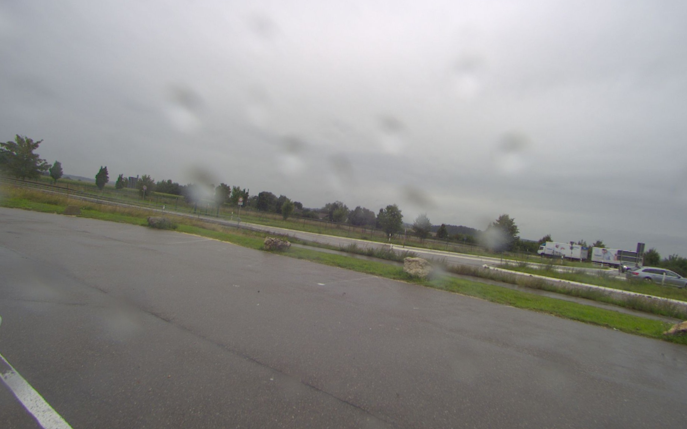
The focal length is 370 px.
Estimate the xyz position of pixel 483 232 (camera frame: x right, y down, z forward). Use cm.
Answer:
(2478, 313, 6539)

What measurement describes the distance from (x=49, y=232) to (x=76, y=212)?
22.9 feet

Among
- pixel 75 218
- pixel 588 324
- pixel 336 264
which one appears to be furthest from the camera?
pixel 75 218

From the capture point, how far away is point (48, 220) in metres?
14.8

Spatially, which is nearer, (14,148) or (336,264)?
(336,264)

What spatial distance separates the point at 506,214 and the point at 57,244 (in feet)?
172

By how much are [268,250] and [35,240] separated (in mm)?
6370

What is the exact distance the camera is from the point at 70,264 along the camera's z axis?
23.8ft

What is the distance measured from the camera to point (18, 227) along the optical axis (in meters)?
11.9

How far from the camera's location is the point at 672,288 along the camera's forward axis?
26420 millimetres

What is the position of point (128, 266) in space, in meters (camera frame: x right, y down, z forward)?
(-4.38, 1.03, 7.76)

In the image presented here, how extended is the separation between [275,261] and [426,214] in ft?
229

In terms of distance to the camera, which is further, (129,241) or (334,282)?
(129,241)

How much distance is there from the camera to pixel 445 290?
9534 mm

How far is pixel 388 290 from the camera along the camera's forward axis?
8.51 meters

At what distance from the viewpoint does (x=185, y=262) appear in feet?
29.8

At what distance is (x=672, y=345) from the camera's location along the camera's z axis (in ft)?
21.5

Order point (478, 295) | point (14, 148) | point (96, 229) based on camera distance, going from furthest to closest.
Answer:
point (14, 148) > point (96, 229) > point (478, 295)

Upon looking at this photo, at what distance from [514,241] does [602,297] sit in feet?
109

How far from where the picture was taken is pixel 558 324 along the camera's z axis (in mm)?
7052

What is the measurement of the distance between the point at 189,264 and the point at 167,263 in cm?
46

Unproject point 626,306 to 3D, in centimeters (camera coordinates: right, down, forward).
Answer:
(1358, 425, 1755)

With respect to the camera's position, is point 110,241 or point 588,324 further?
point 110,241
